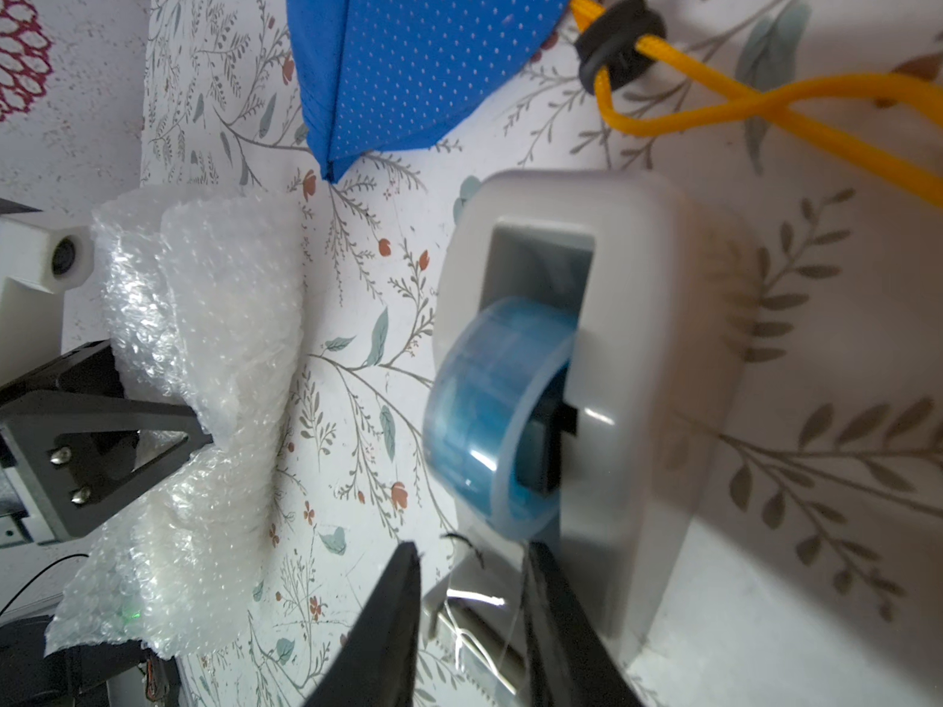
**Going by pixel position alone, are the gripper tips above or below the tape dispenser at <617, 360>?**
below

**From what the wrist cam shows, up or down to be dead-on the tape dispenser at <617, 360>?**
up

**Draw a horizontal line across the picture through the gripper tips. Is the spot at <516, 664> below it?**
yes

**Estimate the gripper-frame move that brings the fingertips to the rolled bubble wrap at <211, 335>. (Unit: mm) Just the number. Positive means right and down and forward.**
-111, -13, 89

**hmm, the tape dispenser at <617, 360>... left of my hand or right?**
right

